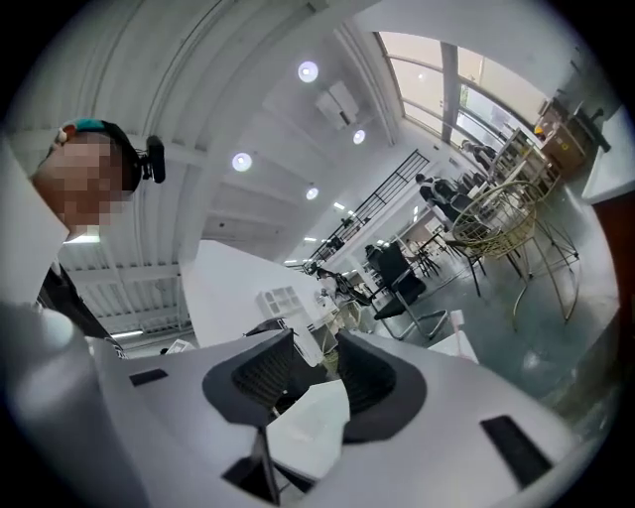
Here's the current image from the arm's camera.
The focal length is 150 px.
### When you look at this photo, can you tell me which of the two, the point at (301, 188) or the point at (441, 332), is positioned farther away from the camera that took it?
point at (301, 188)

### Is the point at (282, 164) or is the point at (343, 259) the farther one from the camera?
point at (343, 259)

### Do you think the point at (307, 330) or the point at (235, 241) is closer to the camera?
point at (307, 330)

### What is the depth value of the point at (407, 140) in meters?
4.57

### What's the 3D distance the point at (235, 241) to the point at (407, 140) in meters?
8.35

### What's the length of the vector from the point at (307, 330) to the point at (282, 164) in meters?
5.28

